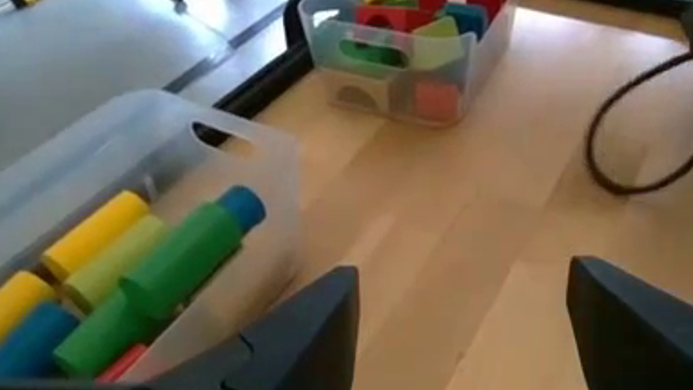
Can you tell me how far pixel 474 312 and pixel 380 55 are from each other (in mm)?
205

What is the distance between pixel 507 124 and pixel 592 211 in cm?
10.7

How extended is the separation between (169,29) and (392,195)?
7.808 ft

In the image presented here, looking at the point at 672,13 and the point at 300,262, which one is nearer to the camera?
the point at 300,262

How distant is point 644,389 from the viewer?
0.247 feet

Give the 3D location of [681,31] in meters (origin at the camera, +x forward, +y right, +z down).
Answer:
(0.527, 0.316, -0.154)

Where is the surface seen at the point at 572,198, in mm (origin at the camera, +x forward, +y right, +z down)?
(385, 152, 3)

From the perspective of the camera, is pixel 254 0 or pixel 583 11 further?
pixel 254 0

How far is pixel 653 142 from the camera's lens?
1.371 ft

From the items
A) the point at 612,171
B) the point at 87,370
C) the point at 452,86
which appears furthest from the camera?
the point at 452,86

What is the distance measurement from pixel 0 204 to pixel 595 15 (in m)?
0.526

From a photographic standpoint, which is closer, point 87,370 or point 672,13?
point 87,370

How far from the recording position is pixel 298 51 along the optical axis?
1.711ft

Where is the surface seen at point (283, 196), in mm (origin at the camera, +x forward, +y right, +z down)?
(341, -35, 1)

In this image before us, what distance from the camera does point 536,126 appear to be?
44.6 centimetres

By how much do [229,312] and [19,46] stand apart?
8.675ft

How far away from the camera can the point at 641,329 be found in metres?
0.076

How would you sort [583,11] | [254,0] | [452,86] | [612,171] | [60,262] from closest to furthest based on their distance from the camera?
1. [60,262]
2. [612,171]
3. [452,86]
4. [583,11]
5. [254,0]

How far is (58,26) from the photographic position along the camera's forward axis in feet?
8.654

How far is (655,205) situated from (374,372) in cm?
21.7

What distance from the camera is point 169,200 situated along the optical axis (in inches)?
16.42

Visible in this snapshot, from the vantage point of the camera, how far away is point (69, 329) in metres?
0.314

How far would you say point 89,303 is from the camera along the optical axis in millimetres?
324
